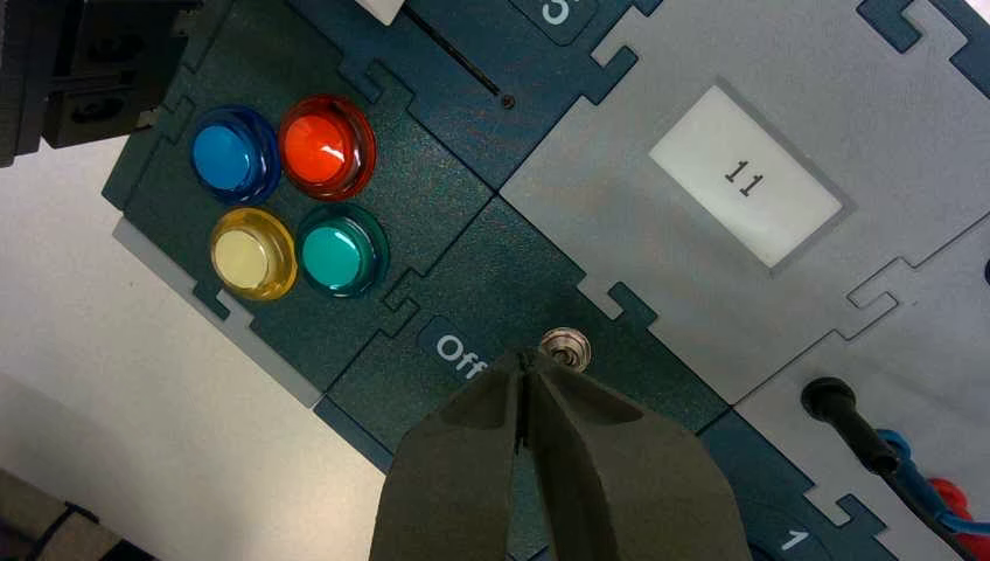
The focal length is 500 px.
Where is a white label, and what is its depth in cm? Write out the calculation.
Position in the image: (716, 152)
Edges: (681, 119), (807, 237)
Size in the image = sqrt((807 - 681)**2 + (237 - 119)**2) = 173 px
Physical size ~ 4.7 cm
Distance = focal length * physical size / size in the image = 500 * 4.7 / 173 = 13.6 cm
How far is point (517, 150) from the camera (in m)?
0.144
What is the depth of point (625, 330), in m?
0.152
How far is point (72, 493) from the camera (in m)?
0.351
